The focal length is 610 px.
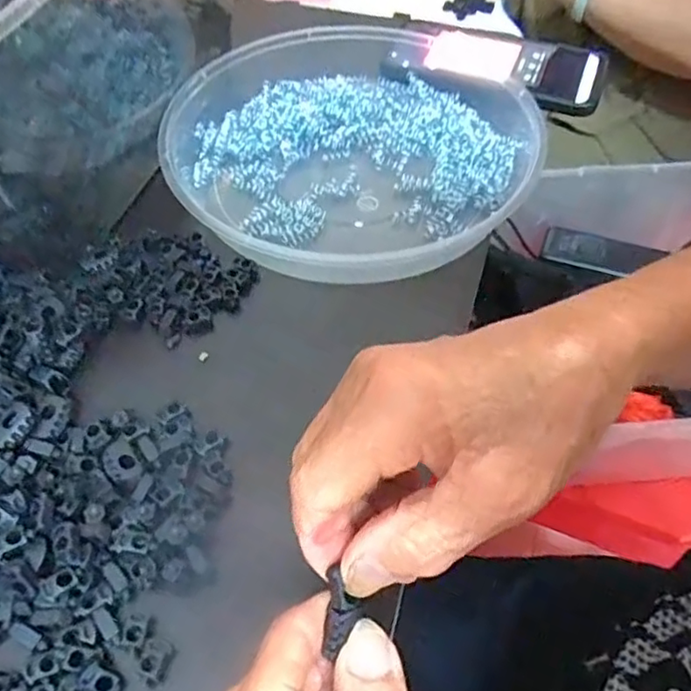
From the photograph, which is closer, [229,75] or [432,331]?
[432,331]

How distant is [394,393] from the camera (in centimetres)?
17.2

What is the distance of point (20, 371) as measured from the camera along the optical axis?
0.298 metres

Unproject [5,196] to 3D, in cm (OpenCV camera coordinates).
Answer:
(-16.4, -7.2, 29.6)

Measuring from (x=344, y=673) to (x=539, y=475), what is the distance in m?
0.085

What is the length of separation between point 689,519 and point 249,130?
50.7cm

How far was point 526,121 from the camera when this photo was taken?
39.3 cm

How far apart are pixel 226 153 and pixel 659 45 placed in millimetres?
512

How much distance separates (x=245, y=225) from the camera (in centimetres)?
37.2

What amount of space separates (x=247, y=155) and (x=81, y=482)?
0.787 feet

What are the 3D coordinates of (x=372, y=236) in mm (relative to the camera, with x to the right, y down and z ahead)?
(16, -67, 378)

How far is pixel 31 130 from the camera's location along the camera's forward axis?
29.7cm

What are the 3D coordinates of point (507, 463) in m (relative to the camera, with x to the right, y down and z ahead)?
(0.046, 0.033, 0.173)

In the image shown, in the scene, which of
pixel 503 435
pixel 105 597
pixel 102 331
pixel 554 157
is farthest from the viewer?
pixel 554 157

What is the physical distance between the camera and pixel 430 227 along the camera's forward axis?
37.3 cm

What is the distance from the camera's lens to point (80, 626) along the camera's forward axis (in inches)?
9.47

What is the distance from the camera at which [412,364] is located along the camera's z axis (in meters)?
0.176

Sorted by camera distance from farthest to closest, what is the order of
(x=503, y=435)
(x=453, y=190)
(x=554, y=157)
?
(x=554, y=157) > (x=453, y=190) > (x=503, y=435)

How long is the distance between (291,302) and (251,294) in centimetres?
2.3

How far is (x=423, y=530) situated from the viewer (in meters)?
0.178

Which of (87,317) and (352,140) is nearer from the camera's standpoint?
(87,317)

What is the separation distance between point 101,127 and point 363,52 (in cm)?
21.3

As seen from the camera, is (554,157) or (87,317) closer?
(87,317)
